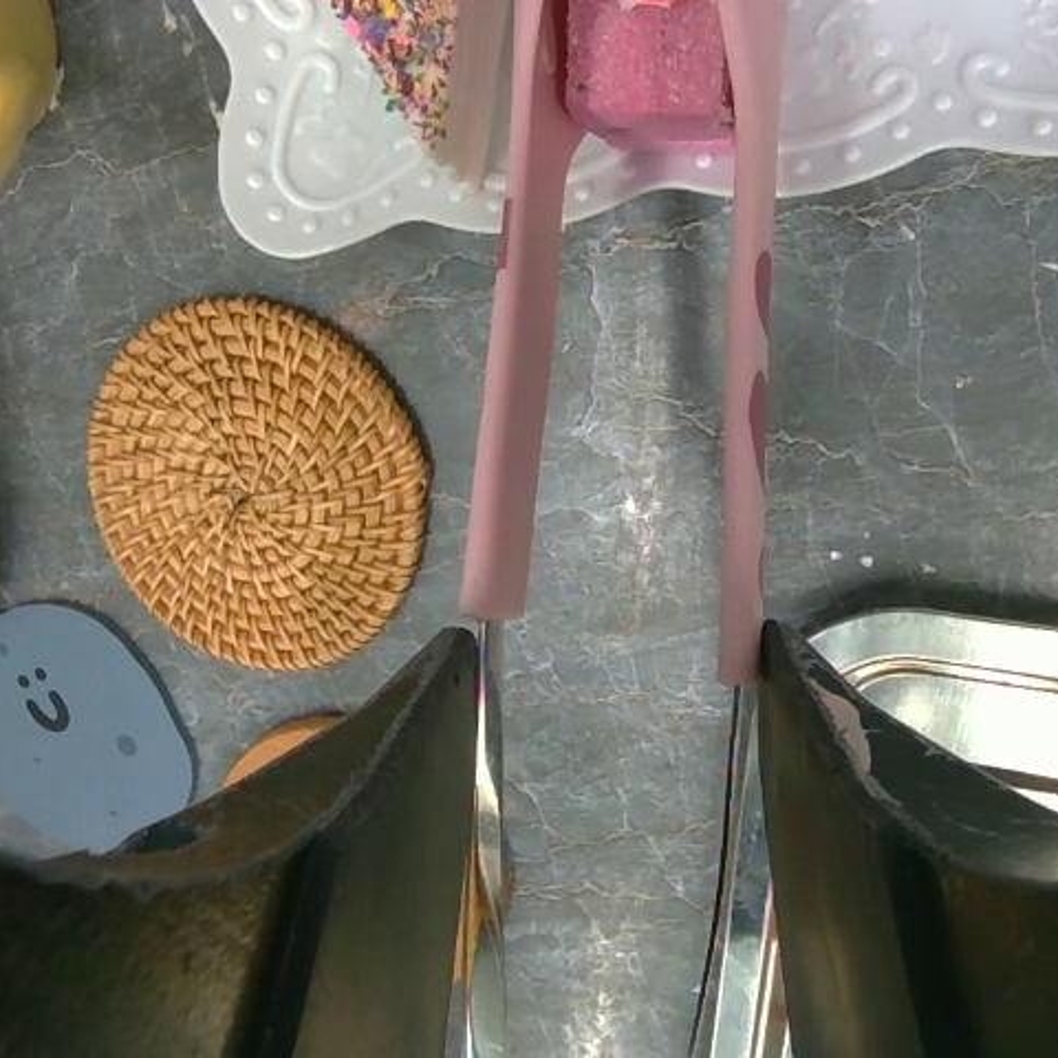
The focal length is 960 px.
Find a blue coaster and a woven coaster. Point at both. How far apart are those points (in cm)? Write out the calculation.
Blue coaster: pixel (60, 702), depth ≈ 28.6 cm
Woven coaster: pixel (258, 483), depth ≈ 24.3 cm
Offset in the image plane ≈ 10.0 cm
Depth offset = 28.6 − 24.3 = 4.3 cm
Distance = √(offset in the image plane² + depth offset²) = √(10.0² + 4.3²) = 10.9 cm
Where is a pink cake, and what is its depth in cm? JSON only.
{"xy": [646, 54], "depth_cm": 15.1}
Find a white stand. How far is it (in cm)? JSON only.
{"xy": [1001, 91], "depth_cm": 17.2}
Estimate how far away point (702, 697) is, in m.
0.24
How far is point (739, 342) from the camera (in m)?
0.13
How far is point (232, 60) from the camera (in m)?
0.20
